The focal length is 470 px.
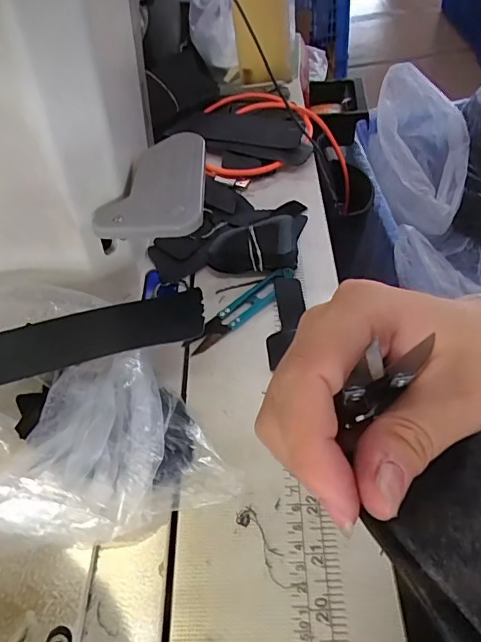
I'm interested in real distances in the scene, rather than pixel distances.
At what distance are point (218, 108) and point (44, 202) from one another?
12.63 inches

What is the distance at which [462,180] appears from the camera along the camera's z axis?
0.683 metres

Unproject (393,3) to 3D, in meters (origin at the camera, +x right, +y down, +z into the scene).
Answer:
(0.649, -1.349, 1.952)

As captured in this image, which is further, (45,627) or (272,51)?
(272,51)

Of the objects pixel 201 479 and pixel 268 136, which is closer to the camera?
pixel 201 479

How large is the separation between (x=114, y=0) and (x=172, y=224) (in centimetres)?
16.6

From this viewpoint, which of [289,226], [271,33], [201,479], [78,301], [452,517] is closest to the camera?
[452,517]

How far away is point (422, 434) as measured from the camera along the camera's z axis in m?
0.140

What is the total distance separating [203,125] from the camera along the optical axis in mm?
511

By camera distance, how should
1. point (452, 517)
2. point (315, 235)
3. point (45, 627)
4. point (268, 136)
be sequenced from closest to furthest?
point (452, 517) → point (45, 627) → point (315, 235) → point (268, 136)

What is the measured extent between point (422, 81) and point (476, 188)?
19.0 cm

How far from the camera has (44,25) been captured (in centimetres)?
22.2

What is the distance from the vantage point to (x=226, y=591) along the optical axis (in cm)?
25.1

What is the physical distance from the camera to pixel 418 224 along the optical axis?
70.7 centimetres

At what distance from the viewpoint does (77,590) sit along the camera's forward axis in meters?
0.244

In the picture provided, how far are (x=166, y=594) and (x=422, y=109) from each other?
0.724m

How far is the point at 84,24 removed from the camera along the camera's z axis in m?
0.237

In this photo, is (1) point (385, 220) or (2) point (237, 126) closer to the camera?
(2) point (237, 126)

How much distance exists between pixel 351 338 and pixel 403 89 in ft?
2.147

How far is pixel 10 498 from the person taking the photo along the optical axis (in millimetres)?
214

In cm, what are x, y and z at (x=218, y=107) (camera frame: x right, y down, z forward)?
(-2.6, -24.8, 53.9)

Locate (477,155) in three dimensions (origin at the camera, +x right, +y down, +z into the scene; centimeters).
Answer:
(34.0, -23.8, 66.5)

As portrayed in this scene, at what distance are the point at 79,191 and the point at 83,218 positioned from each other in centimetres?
2.0
